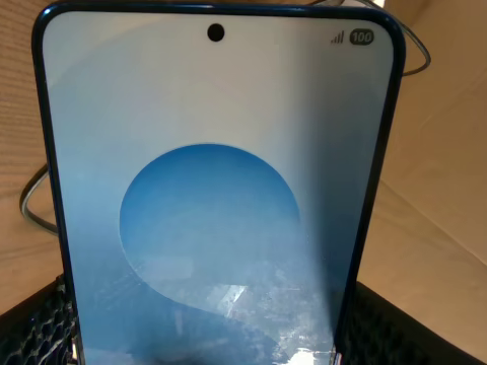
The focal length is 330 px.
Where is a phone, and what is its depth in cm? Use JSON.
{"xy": [217, 104], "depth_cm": 6.7}
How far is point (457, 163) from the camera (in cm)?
71.1
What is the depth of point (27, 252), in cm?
30.4
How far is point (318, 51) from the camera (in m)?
0.063
